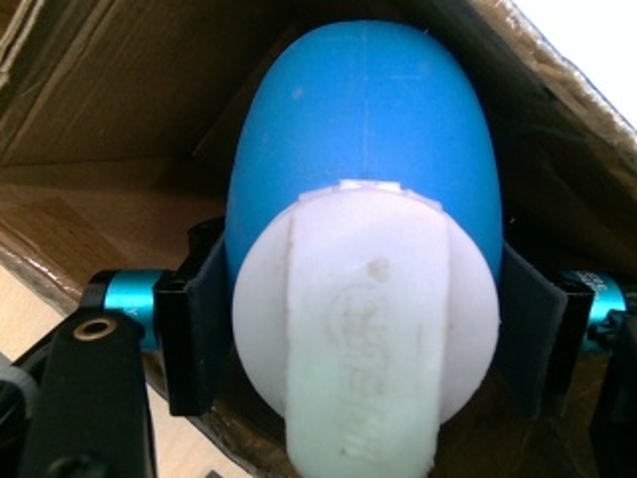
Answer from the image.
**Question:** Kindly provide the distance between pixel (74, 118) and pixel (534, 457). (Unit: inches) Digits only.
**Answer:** 6.1

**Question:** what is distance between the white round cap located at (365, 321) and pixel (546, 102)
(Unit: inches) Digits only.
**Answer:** 2.2

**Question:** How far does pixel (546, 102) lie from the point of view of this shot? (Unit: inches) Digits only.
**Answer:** 3.2

